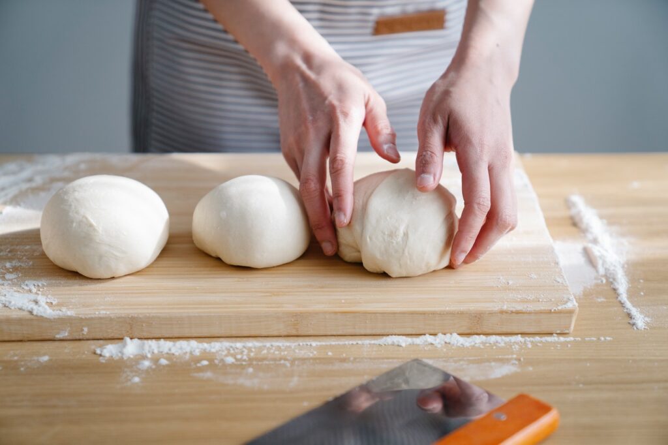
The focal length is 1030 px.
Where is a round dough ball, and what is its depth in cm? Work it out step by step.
Pixel: (104, 226)
Edges: (39, 230), (167, 222)
Size in the image = √((167 − 39)² + (230 − 222)²) = 128 px
Actual size ≈ 10.0 cm
Depth = focal length × actual size ÷ size in the image = 1030 × 10.0 ÷ 128 = 80.5 cm
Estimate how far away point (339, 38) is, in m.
1.01
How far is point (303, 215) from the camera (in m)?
0.84
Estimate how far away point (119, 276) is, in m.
0.81
